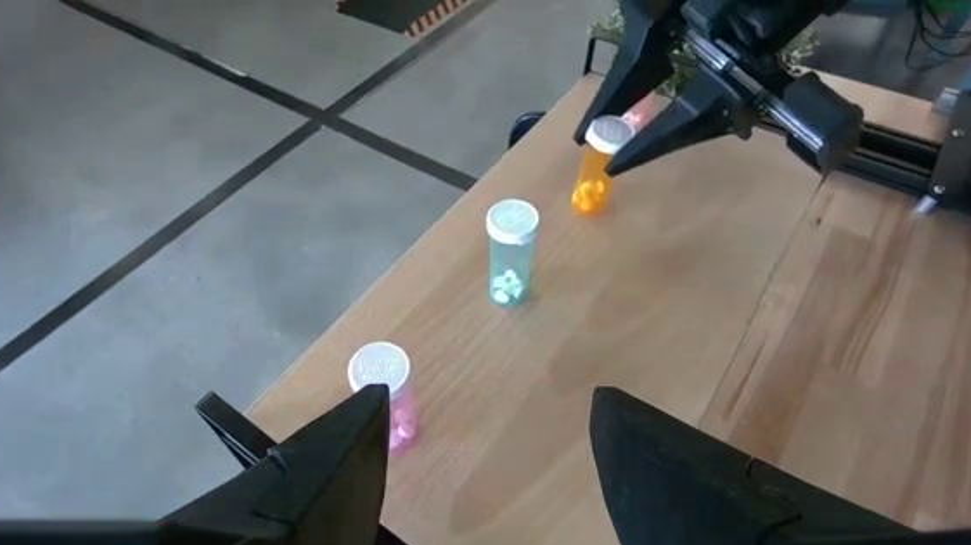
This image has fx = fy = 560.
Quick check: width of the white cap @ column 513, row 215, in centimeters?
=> 2.5 cm
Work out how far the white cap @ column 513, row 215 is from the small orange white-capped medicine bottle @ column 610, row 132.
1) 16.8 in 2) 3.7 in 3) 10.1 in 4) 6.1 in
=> 2
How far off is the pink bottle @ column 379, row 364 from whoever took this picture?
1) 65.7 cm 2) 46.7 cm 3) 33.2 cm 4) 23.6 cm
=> 4
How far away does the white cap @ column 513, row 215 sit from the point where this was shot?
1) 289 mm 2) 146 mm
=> 1
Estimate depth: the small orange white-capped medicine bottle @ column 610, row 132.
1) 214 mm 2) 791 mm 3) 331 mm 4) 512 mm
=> 3
